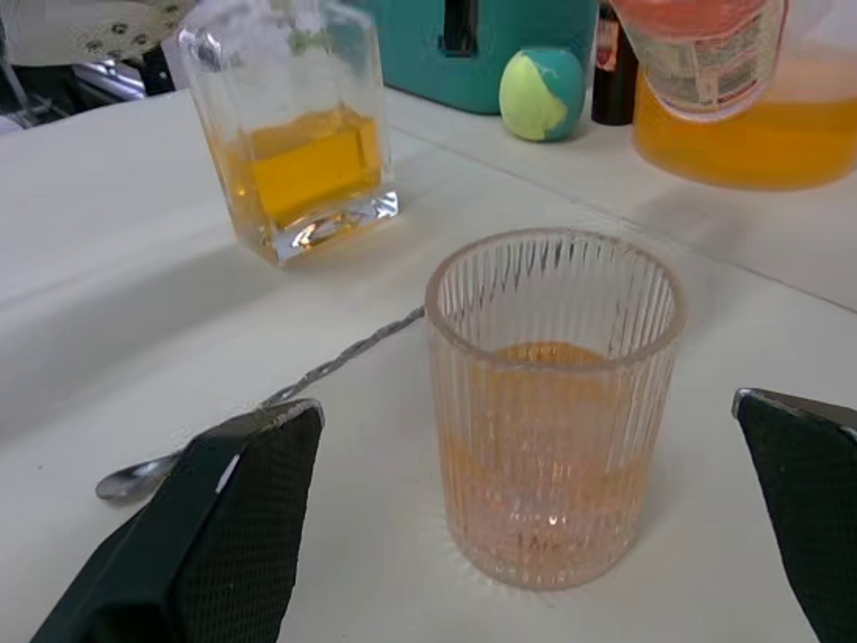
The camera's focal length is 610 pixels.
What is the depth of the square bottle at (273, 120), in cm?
33.7
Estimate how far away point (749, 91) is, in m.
0.289
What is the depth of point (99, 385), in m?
0.278
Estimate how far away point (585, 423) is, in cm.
15.5
